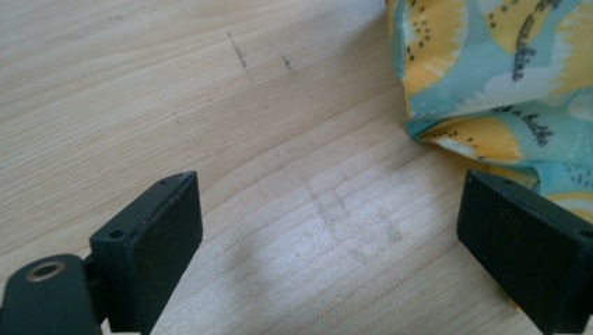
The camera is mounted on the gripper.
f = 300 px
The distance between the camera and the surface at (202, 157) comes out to 0.143m.
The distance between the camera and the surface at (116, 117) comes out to 0.157m.
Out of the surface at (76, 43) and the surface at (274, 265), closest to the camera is the surface at (274, 265).
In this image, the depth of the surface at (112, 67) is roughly 0.171m.
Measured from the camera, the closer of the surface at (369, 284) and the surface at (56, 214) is the surface at (369, 284).
